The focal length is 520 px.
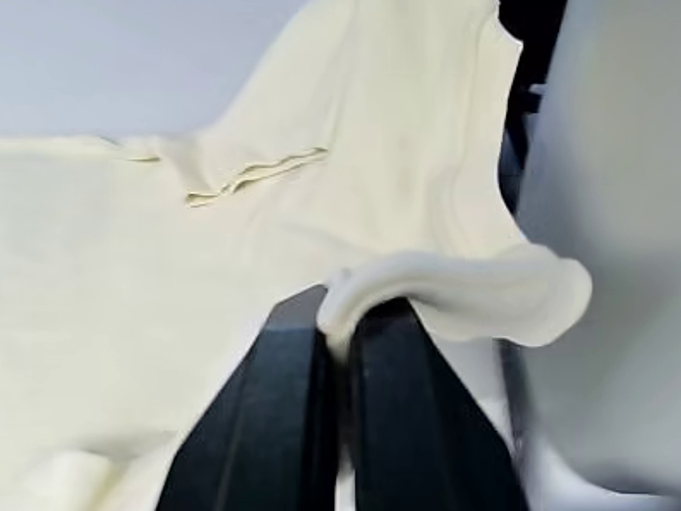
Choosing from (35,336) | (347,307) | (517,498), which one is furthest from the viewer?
(35,336)

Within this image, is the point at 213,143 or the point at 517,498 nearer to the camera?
the point at 517,498

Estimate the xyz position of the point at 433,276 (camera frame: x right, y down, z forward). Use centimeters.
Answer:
(1.5, 0.4, 8.5)

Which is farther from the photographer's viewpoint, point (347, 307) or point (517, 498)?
point (347, 307)

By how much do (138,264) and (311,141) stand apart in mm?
130

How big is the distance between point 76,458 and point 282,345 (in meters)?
0.187

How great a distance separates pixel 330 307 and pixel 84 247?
11.00 inches

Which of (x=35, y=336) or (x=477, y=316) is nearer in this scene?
(x=477, y=316)

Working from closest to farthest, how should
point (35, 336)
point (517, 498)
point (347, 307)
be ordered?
1. point (517, 498)
2. point (347, 307)
3. point (35, 336)

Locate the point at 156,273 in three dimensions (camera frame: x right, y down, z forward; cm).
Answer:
(-10.3, 1.1, 30.1)

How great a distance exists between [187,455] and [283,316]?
0.080 ft

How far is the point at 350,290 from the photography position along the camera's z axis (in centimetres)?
8.0

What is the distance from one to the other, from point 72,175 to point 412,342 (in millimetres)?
353

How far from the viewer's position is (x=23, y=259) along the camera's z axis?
0.309 m

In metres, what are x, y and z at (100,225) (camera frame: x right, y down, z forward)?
(-0.144, -0.017, 0.329)

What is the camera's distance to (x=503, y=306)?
0.096m

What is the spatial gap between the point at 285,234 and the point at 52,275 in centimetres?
12.9

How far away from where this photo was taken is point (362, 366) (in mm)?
68

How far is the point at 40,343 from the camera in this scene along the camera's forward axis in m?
0.270

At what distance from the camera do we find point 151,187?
1.146ft

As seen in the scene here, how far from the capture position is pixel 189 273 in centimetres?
29.8

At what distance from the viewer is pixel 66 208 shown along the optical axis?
0.340 m

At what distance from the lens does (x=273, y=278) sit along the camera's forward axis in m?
0.279
